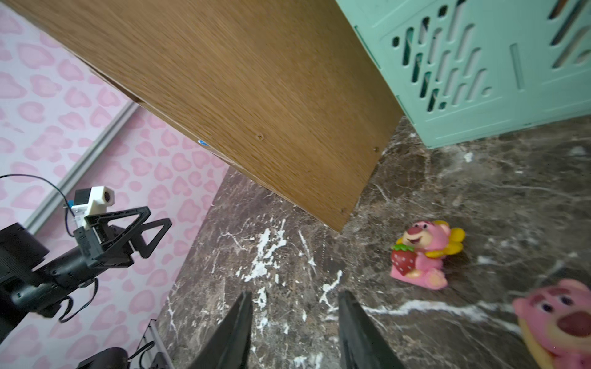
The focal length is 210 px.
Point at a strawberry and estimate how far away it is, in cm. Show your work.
Pixel: (403, 256)
Edges: (400, 273), (405, 245)
Size in pixels = √((405 − 400)² + (273 − 245)²) = 28 px
True size ≈ 2.3 cm
Depth = focal length × true size ÷ size in pixels = 210 × 2.3 ÷ 28 = 17.2 cm
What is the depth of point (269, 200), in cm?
49.0
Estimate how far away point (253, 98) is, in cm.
20.1
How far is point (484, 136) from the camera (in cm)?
21.4
